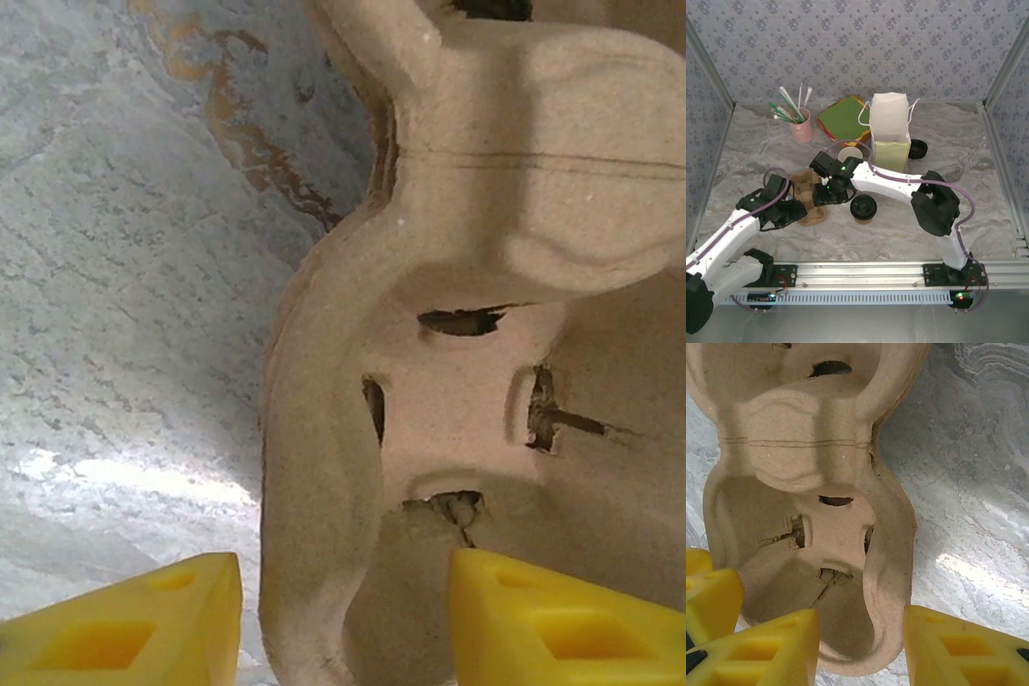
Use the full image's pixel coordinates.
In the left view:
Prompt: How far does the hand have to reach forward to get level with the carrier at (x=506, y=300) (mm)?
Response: 33 mm

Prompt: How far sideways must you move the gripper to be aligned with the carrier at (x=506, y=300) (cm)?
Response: 3.0 cm right

